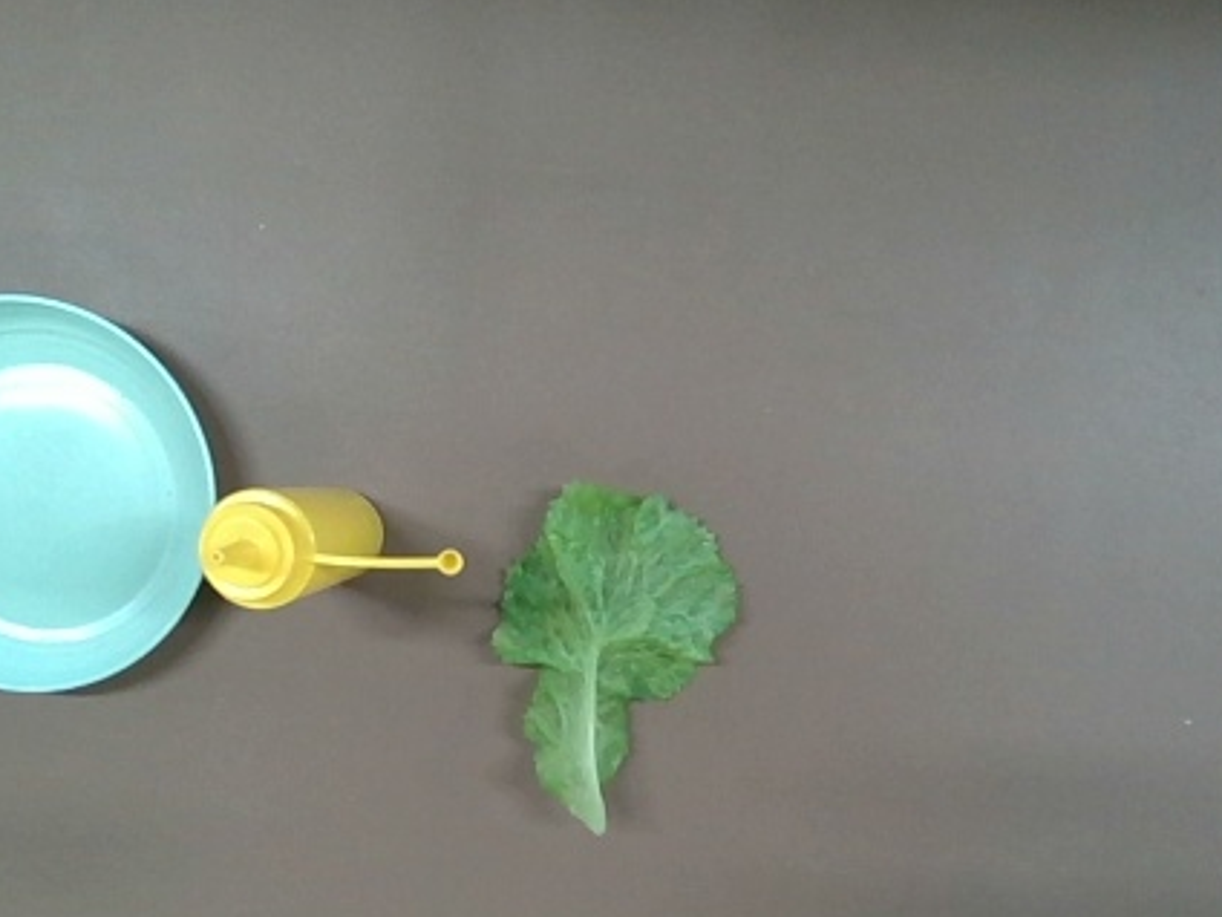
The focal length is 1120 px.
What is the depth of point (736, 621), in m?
0.583
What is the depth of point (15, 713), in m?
0.600
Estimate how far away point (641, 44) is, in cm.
54.6
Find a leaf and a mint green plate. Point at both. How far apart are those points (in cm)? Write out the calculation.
Leaf: pixel (618, 601), depth ≈ 56.9 cm
Mint green plate: pixel (15, 451), depth ≈ 57.4 cm
Gap in the image plane ≈ 32.1 cm
Depth gap = 57.4 - 56.9 = 0.5 cm
Distance = sqrt(gap in the image plane^2 + depth gap^2) = sqrt(32.1^2 + 0.5^2) = 32.1 cm
